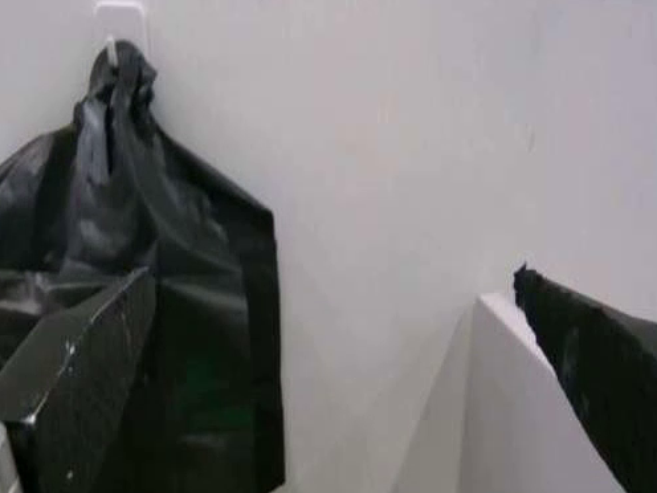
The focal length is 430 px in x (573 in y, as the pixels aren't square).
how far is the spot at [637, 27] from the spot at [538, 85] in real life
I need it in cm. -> 11.4 centimetres
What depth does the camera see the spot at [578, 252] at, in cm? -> 54.2 centimetres
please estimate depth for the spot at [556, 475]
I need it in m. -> 0.389 metres
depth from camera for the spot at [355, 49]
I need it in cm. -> 45.6 centimetres
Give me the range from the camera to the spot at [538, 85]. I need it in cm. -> 49.4 centimetres
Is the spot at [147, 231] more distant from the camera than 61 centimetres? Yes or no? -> no
